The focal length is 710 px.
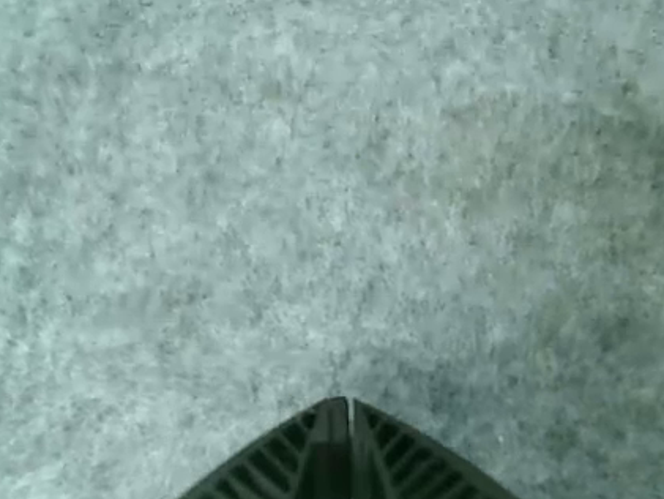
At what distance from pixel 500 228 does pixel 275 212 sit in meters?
0.049

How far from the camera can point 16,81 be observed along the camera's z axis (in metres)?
0.171

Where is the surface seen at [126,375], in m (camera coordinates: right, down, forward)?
(-0.043, 0.026, 0.151)

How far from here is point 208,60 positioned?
0.554ft

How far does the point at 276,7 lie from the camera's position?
17.2 centimetres

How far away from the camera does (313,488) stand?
0.375 ft

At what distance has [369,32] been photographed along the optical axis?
0.168 m

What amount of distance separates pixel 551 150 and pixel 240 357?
8.1cm

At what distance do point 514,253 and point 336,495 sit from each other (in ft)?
0.213

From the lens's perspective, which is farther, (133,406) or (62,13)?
(62,13)

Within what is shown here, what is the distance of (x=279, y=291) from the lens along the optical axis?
15.3cm

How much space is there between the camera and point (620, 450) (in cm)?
13.8

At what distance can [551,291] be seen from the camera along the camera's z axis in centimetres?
14.8

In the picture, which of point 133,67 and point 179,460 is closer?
point 179,460

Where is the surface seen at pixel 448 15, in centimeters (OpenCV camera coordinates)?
(2.7, -5.4, 16.8)

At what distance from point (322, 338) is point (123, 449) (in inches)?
1.81

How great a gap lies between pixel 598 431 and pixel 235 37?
11.8 cm

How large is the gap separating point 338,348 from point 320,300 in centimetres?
1.1

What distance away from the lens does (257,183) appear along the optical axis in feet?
0.526

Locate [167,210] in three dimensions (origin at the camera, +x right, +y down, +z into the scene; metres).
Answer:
(-0.036, -0.008, 0.160)

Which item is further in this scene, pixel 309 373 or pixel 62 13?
pixel 62 13
